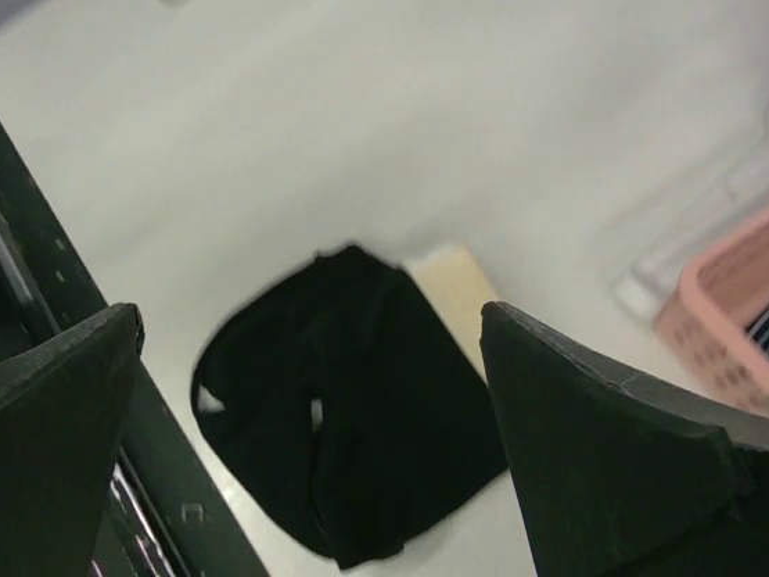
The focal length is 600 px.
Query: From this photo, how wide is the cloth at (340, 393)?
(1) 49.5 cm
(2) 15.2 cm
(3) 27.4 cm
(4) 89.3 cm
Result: (2)
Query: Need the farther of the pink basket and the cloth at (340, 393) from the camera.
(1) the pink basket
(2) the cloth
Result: (2)
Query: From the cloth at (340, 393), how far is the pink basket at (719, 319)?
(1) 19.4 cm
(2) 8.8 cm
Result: (1)
